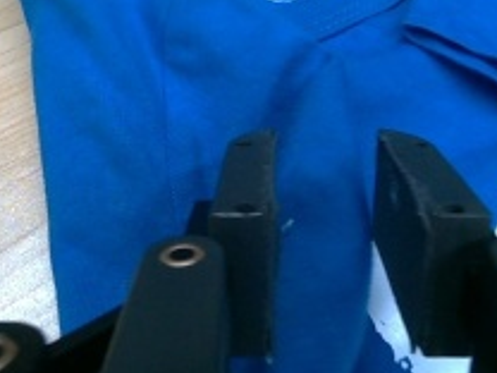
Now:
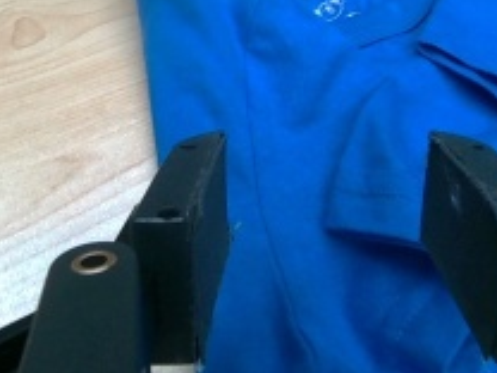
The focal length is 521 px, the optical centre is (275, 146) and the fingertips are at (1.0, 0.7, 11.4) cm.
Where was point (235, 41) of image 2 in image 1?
[146, 44]
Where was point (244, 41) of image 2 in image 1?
[159, 43]
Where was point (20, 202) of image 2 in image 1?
out of view
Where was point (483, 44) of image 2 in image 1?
[492, 18]
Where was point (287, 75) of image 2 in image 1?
[221, 83]
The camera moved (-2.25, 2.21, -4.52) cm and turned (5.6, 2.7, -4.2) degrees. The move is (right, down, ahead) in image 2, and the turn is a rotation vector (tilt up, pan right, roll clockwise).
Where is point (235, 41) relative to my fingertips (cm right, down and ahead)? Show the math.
Same point in image 1: (146, 44)
Lens distortion: small
Corrected for the turn = (146, 44) rotated by (-5.6, -2.7, 4.2) degrees = (128, 85)
Shift in x = 128 - 235 = -107 px
Pixels from centre = 128 - 275 = -147 px
Depth = (focal length × move right - pixels from centre × move ahead) / shift = (521 × (-2.25) - (-147) × (-4.52)) / (-107) = (-1172.25 - 664.44) / (-107) = -1836.69 / (-107) = 17.2 cm
Right of the camera = (x - centre x) × depth / focal length = (235 - 275) × 17.2 / 521 = -1.3 cm
Down from the camera = (y - centre y) × depth / focal length = (41 - 146) × 17.2 / 521 = -3.5 cm
From the fingertips = (right, down, depth) - fingertips = (-1.3, -3.5, 17.2) - (1.0, 0.7, 11.4) = (-2.3, -4.2, 5.8) cm
Is that point where the fingertips would close? no
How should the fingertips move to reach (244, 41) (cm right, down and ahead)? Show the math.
Same point in image 1: (159, 43)
Lens distortion: small
Corrected for the turn = (159, 43) rotated by (-5.6, -2.7, 4.2) degrees = (141, 85)
Shift in x = 141 - 244 = -103 px
Pixels from centre = 141 - 275 = -134 px
Depth = (focal length × move right - pixels from centre × move ahead) / shift = (521 × (-2.25) - (-134) × (-4.52)) / (-103) = (-1172.25 - 605.68) / (-103) = -1777.93 / (-103) = 17.3 cm
Right of the camera = (x - centre x) × depth / focal length = (244 - 275) × 17.3 / 521 = -1.0 cm
Down from the camera = (y - centre y) × depth / focal length = (41 - 146) × 17.3 / 521 = -3.5 cm
From the fingertips = (right, down, depth) - fingertips = (-1.0, -3.5, 17.3) - (1.0, 0.7, 11.4) = (-2.0, -4.2, 5.9) cm
Is that point where the fingertips would close? no
